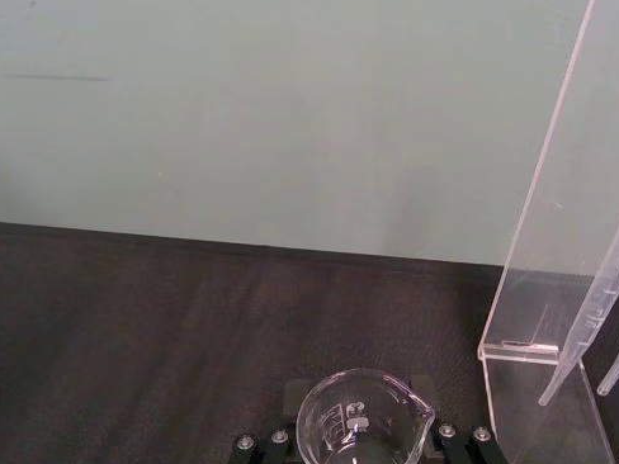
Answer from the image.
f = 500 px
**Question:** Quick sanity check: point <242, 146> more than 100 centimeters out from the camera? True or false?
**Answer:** false

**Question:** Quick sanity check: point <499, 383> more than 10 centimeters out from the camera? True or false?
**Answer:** true

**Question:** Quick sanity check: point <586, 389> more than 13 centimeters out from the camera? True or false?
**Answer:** true

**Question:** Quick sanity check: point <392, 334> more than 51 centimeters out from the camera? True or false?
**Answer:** false

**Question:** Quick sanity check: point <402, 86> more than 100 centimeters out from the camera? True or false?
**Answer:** false

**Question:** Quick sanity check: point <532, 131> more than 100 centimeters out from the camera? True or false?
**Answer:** false

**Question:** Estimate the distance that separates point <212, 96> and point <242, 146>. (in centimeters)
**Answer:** 6.7 centimeters

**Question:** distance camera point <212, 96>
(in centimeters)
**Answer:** 55.1 centimeters

